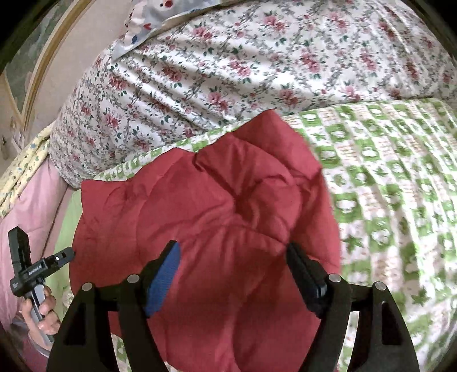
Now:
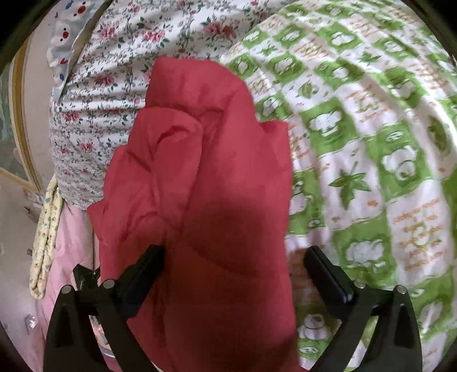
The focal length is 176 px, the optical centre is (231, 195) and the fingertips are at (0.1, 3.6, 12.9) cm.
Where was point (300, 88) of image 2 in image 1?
[334, 177]
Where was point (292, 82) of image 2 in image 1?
[329, 170]
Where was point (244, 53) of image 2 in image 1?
[301, 129]
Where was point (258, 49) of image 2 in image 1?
[312, 132]
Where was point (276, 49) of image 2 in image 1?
[325, 139]
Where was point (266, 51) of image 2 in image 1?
[317, 136]
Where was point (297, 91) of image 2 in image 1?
[332, 178]
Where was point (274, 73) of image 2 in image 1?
[319, 156]
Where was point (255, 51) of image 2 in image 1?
[309, 132]
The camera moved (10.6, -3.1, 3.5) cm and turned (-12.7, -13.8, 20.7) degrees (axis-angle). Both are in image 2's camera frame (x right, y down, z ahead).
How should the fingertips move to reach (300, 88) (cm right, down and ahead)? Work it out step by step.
In image 1: (334, 177)
Lens distortion: too large to triangulate
Depth: about 13.4 cm
Right of the camera: about 6.4 cm
Down from the camera: about -10.0 cm
Offset = (right, down, depth) - fingertips = (6.4, -10.0, 13.4) - (0.1, 3.6, 12.9) = (6.3, -13.6, 0.5) cm
Is that point where the fingertips would close? no
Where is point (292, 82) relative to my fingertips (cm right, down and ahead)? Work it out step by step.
In image 1: (329, 170)
Lens distortion: too large to triangulate
Depth: about 14.1 cm
Right of the camera: about 6.1 cm
Down from the camera: about -11.2 cm
Offset = (right, down, depth) - fingertips = (6.1, -11.2, 14.1) - (0.1, 3.6, 12.9) = (6.0, -14.8, 1.2) cm
Is that point where the fingertips would close? no
